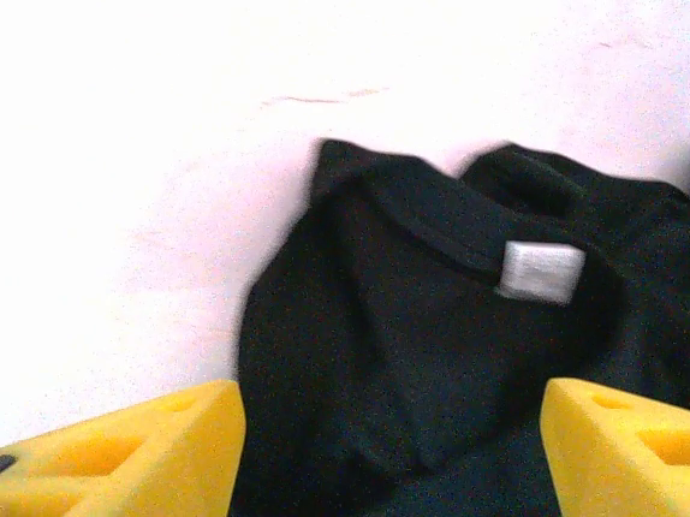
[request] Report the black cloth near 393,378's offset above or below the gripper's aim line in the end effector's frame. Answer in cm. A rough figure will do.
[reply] Down: 5 cm.
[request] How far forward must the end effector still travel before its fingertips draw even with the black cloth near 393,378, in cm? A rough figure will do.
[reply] 6 cm.
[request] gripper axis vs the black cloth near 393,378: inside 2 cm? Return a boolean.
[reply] False
